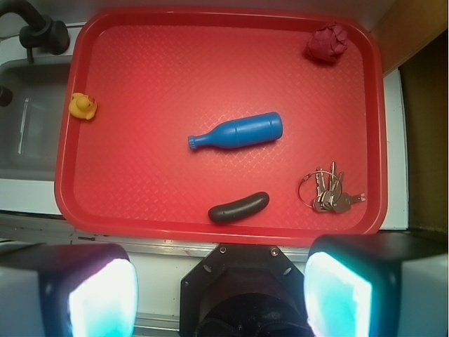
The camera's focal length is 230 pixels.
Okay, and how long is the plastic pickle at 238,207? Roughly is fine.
around 0.07 m
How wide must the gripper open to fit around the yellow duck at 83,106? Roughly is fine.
0.03 m, roughly.
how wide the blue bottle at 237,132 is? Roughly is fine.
Best guess: 0.03 m.
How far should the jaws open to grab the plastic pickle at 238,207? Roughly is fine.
0.02 m
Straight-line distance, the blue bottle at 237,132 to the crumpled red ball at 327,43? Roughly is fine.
Best guess: 0.16 m.
